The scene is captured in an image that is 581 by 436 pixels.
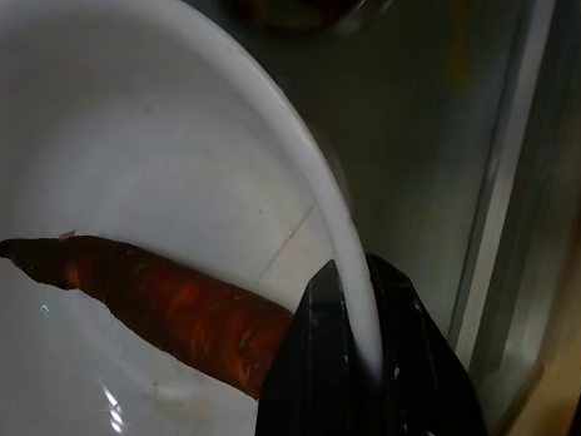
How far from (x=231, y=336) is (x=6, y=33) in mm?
81

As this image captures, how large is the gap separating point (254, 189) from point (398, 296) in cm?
5.8

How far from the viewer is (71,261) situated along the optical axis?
0.499 ft

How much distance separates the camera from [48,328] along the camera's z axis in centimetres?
16.5

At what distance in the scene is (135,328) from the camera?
0.474ft

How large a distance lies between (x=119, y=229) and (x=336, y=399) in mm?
102

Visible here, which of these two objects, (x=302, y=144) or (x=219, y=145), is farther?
(x=219, y=145)

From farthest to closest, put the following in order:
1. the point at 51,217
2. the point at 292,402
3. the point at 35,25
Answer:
the point at 51,217
the point at 35,25
the point at 292,402

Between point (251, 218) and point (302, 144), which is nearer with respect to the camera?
point (302, 144)

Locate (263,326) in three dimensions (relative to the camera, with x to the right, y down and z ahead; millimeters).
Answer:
(-6, 25, 120)

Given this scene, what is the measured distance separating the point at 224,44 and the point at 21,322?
4.96 inches

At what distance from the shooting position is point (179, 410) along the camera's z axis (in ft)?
0.496

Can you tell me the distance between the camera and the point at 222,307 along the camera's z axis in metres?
0.127

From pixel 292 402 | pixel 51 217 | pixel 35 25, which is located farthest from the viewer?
pixel 51 217

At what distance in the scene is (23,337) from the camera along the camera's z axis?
16.3cm

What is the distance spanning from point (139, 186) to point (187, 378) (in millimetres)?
57

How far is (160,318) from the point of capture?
136mm

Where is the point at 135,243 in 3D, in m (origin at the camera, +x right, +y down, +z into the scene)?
(-0.044, 0.007, 0.150)

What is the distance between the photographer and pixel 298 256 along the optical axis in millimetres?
122

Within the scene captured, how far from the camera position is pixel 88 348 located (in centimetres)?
16.4

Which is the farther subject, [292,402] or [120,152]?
[120,152]

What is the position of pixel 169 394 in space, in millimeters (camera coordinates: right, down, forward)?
(-35, 52, 153)

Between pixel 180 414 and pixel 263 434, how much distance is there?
0.301 ft
